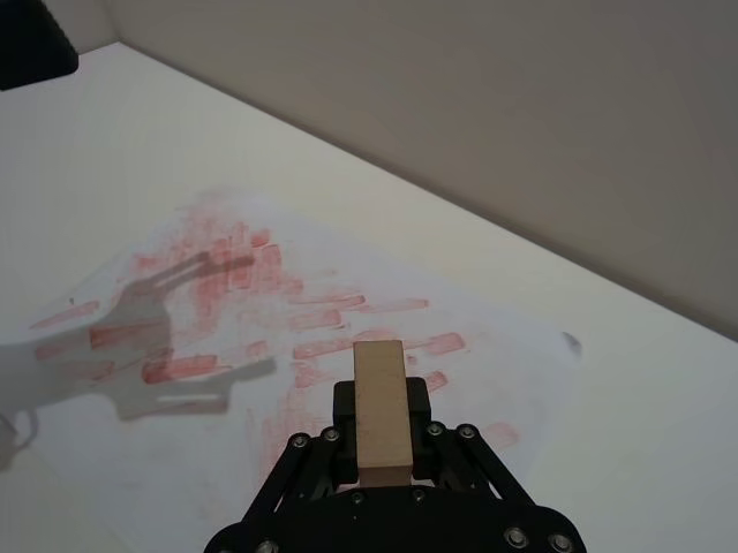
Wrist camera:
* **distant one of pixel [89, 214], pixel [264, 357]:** pixel [89, 214]
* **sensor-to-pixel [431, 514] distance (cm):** 10.6
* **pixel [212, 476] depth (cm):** 21.5
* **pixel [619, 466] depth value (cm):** 21.4
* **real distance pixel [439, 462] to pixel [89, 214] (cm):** 33.1
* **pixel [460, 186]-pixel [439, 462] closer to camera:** pixel [439, 462]
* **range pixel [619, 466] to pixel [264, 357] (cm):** 18.9
